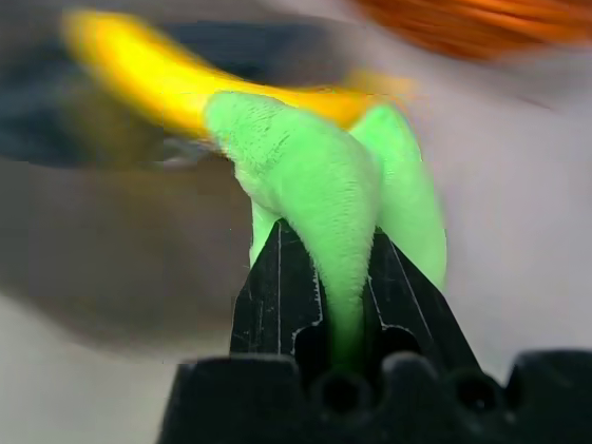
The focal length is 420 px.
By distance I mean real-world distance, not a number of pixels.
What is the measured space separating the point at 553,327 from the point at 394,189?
0.148 metres

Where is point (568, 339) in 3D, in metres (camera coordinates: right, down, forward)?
(0.135, 0.058, 0.205)

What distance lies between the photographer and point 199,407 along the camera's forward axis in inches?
2.17

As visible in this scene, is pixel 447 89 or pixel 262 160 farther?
pixel 447 89

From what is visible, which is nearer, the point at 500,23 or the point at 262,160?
the point at 262,160

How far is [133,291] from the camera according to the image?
155 millimetres

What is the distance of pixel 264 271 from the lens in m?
0.077

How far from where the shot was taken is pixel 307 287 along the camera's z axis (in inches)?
2.86

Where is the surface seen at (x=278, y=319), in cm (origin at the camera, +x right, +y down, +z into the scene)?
(-0.3, 1.6, 6.8)

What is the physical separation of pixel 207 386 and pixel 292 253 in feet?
0.098

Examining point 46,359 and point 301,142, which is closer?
point 301,142

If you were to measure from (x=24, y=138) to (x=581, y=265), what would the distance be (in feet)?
0.947

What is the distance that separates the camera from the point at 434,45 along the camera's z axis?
0.937 ft

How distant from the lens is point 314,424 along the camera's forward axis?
5.1cm

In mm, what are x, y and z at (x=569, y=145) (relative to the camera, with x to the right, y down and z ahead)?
(192, -54, 288)

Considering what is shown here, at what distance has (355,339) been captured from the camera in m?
0.074

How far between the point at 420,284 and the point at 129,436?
0.119 m

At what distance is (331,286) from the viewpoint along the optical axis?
0.076 m

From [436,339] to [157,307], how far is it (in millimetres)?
116

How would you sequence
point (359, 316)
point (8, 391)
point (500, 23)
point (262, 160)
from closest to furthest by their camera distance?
point (359, 316), point (262, 160), point (8, 391), point (500, 23)

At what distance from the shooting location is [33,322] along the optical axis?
14.6 cm

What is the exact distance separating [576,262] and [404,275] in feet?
0.689

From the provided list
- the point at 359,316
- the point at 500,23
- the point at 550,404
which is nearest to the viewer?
the point at 550,404
